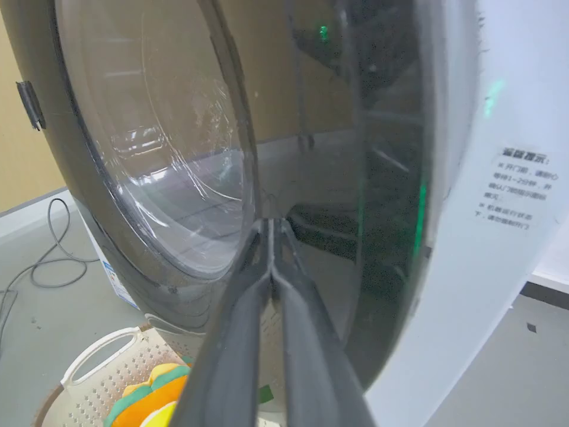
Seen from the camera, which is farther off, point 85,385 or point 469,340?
The more distant is point 85,385.

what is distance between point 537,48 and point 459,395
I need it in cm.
Roughly 59.3 cm.

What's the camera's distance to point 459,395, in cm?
52.7 cm, roughly.

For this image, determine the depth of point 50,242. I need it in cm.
I'd say 84.5 cm.

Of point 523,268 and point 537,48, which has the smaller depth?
Pretty sure it's point 537,48.

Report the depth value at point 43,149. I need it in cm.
Somewhere near 88.7 cm.

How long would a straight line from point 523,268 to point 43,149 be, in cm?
120.3 cm or so.

